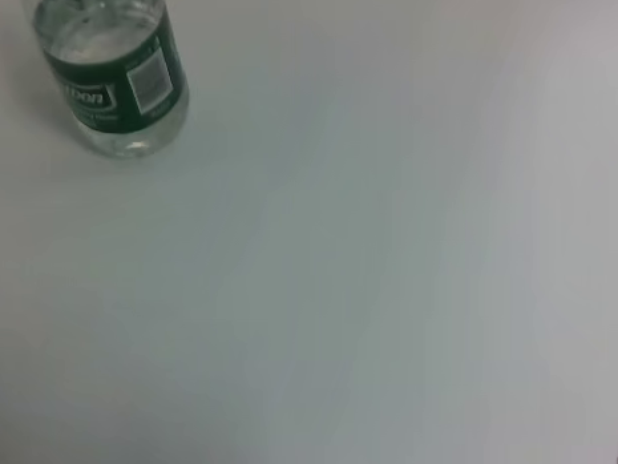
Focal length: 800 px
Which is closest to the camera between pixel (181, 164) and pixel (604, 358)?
Pixel (604, 358).
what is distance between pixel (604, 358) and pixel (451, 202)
97 mm.
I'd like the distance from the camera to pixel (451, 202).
387 mm.
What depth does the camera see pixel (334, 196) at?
389 mm.
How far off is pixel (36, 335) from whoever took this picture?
355 mm.
